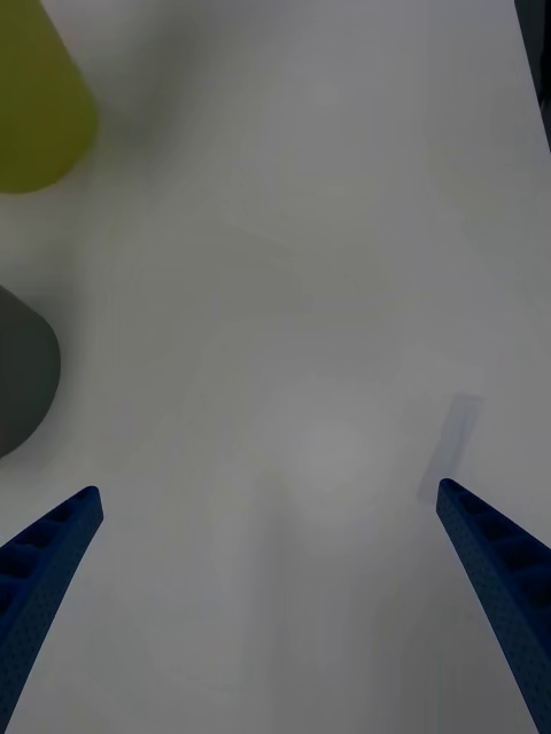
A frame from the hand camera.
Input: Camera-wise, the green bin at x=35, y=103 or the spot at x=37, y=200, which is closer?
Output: The green bin at x=35, y=103 is closer to the camera.
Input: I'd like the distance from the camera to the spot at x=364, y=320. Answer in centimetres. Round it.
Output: 37 centimetres.
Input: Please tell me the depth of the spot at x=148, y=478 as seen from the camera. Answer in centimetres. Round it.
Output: Its depth is about 36 centimetres.
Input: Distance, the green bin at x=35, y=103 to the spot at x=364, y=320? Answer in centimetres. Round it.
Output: About 35 centimetres, straight-line.
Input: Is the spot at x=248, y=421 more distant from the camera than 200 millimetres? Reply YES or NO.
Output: YES
